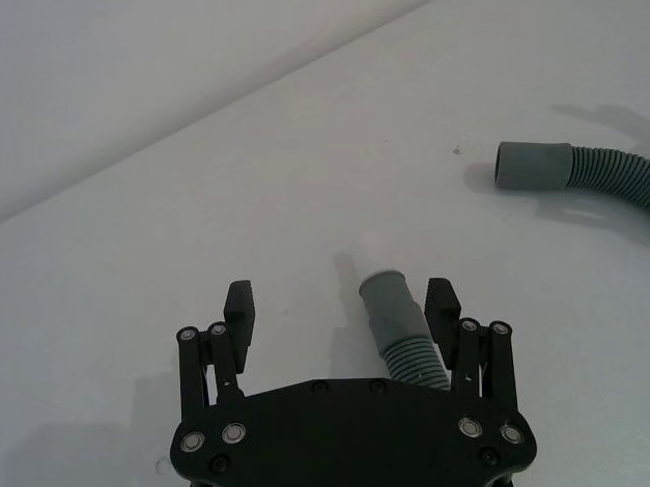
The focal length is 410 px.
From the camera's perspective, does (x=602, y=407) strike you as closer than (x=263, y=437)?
No

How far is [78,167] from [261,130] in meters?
0.165

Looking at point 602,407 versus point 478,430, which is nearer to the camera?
point 478,430

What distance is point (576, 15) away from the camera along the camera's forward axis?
1.345 ft

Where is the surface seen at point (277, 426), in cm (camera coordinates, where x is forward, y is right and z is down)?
(10.1, -1.2, 4.6)

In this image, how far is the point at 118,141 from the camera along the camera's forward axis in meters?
0.362

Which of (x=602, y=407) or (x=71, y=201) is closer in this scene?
(x=602, y=407)

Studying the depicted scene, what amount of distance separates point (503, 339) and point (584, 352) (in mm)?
103

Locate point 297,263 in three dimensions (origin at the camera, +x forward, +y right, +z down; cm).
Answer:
(26.5, -1.8, 1.3)

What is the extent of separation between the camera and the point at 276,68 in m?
0.404

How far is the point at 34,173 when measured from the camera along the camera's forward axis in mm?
340

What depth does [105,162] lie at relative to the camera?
36.0 cm

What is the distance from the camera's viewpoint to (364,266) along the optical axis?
0.253m

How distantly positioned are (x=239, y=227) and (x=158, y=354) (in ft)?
0.322

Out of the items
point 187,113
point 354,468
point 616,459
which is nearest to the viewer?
point 354,468

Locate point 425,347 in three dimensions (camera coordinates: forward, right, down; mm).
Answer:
(184, 45, 47)

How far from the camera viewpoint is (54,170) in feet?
1.137

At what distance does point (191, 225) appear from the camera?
29.4 centimetres

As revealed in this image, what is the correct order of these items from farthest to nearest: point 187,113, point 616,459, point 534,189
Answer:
point 187,113 > point 534,189 > point 616,459

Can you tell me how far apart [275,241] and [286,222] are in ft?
0.057

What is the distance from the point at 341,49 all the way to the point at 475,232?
0.816ft

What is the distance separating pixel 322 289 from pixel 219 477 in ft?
0.540

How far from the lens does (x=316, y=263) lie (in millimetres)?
263
